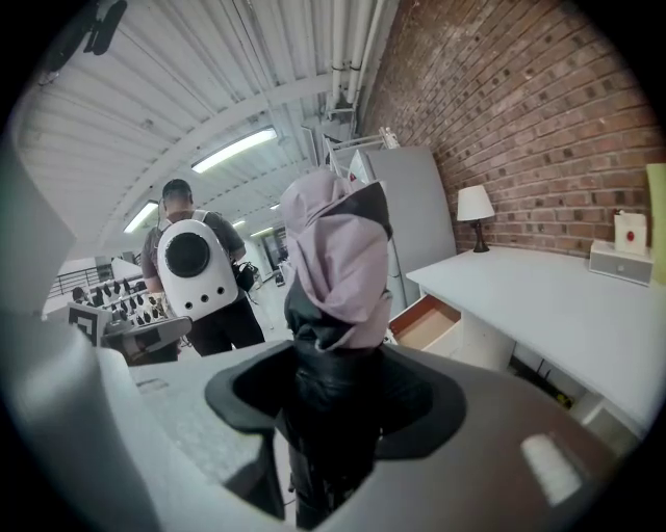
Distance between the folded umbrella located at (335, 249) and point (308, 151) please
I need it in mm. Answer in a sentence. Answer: The actual distance between the folded umbrella located at (335, 249) and point (308, 151) is close to 3038 mm.
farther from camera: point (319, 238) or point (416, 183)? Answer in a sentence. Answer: Given point (319, 238) and point (416, 183), the farther one from the lens is point (416, 183).
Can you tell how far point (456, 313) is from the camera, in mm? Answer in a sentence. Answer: From the viewpoint of this photo, point (456, 313) is 612 mm away.
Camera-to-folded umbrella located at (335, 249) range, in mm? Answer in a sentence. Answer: The folded umbrella located at (335, 249) sits 84 mm from the camera.
